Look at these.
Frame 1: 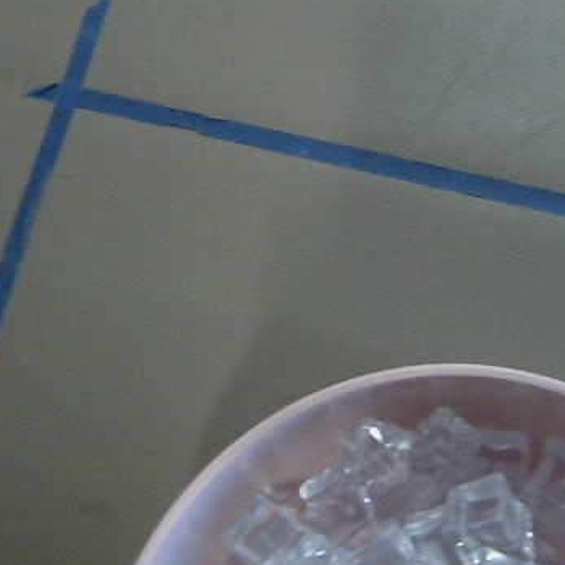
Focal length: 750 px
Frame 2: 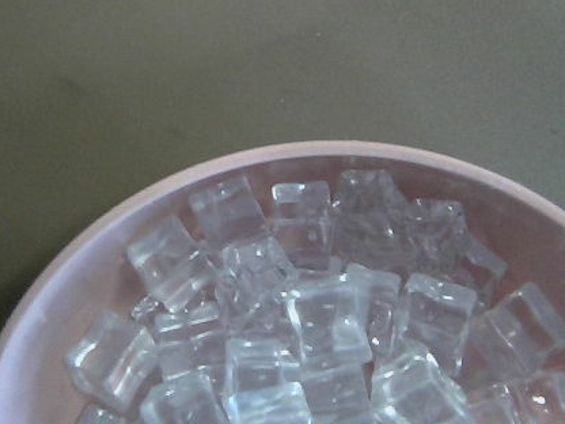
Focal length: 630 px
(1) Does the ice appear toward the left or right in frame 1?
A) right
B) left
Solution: A
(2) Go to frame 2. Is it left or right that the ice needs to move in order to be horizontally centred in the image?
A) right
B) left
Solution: A
